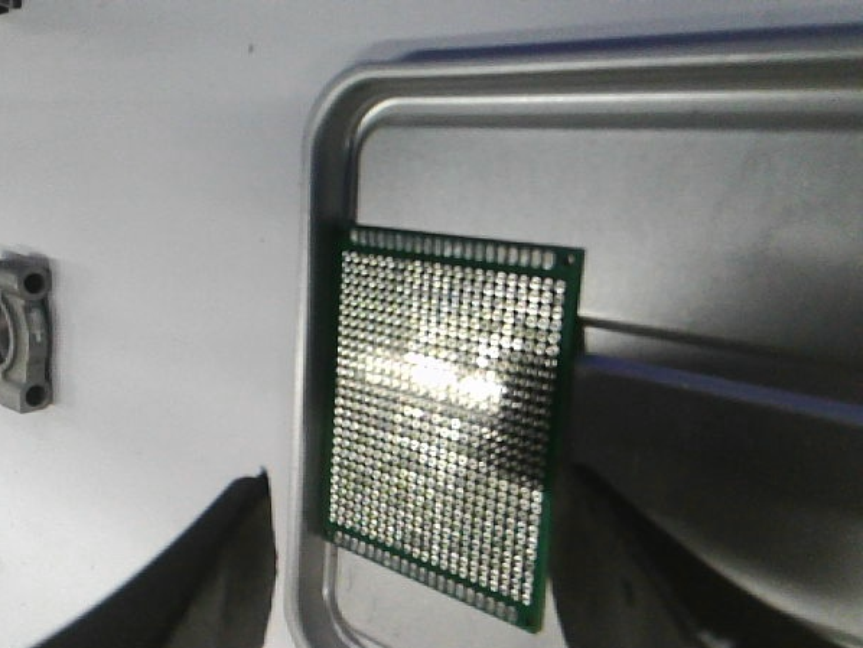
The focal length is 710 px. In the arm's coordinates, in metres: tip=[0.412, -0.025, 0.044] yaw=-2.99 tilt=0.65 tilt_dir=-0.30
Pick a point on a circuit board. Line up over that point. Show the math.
Circuit board: at (445, 435)
Going straight down, the gripper lands at: (513, 470)
Error right in the image ≈ -0.016 m
Error up in the image ≈ 0.006 m
Image right, in the arm's axes = (cos(yaw), sin(yaw)) = (cos(-2.99), sin(-2.99)) = (-0.989, -0.151)
Image up, in the arm's axes = (-sin(yaw), cos(yaw)) = (0.151, -0.989)
Move = error right × image right + error up × image up = -0.016 × (-0.989, -0.151) + 0.006 × (0.151, -0.989) = (0.017, -0.004) m
New position = tip + move = (0.412, -0.025) + (0.017, -0.004) = (0.429, -0.029) m
Distance to move = √(0.017² + (-0.004)²) = 0.017 m
Lined up before moving (within 0.02 m)? 0.017 < 0.02, so yes
